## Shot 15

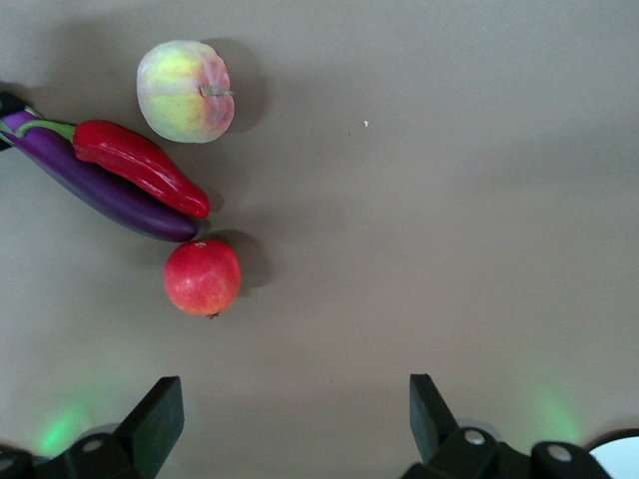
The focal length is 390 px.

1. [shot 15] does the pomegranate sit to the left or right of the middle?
left
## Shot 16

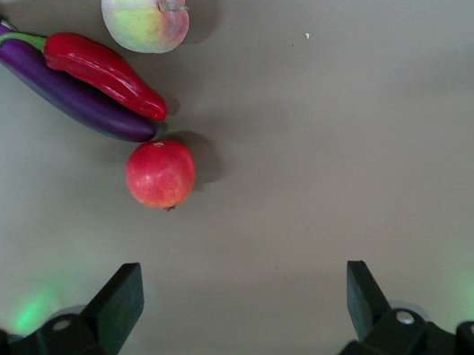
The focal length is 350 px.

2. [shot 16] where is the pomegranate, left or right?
left
